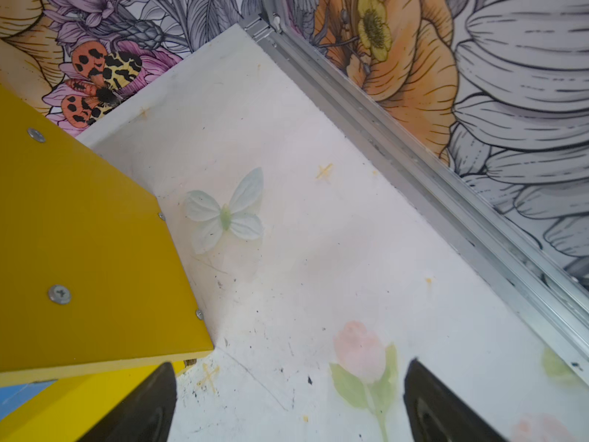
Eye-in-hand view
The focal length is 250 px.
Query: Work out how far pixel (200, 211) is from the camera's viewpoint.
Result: approx. 296 millimetres
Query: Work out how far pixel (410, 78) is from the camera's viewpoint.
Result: approx. 285 millimetres
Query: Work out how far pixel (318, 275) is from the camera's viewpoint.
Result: approx. 241 millimetres
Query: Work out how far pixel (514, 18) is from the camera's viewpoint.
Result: approx. 181 millimetres
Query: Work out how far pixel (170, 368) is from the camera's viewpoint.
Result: approx. 83 millimetres
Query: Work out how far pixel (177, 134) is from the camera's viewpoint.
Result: approx. 355 millimetres
